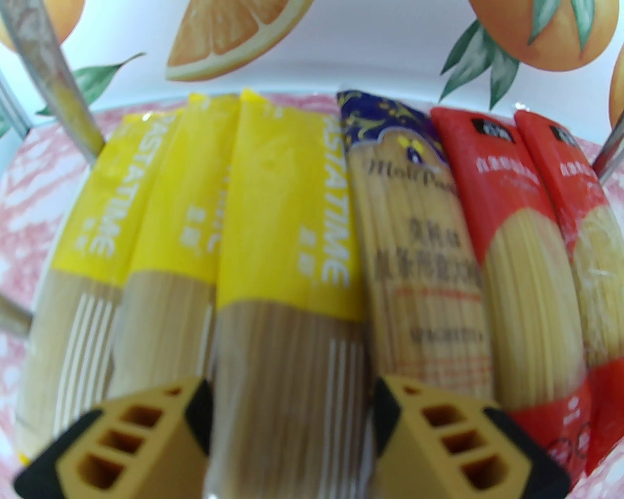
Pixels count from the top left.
If the gripper swept sideways toward the red packs at pixel (x=487, y=194), which of its sides, left or right, would the gripper reach first, as seen from the camera? Left.
If the red packs at pixel (x=487, y=194) were stacked directly on top of the yellow pack at pixel (x=287, y=252), which way would the red packs at pixel (x=487, y=194) have to shift sideways in the image: right or left? Left.
